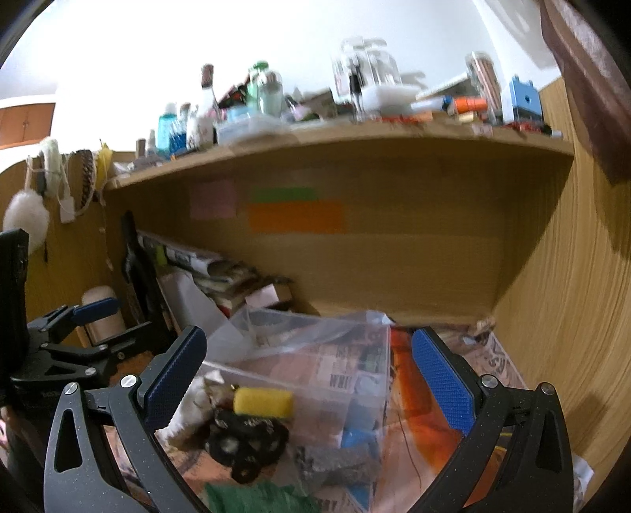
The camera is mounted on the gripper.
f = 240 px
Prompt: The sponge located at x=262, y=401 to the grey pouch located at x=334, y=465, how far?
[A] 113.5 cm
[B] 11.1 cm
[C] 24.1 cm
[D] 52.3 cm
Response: B

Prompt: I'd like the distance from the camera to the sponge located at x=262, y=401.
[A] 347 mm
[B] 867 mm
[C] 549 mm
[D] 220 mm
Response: D

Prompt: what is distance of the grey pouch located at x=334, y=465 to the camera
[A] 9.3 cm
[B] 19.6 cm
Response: B

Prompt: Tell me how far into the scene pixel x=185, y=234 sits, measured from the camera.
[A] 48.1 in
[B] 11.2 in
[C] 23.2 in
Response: C

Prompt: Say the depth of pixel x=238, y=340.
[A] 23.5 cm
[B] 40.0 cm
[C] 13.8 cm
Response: B

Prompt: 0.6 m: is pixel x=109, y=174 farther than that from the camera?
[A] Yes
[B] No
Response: B

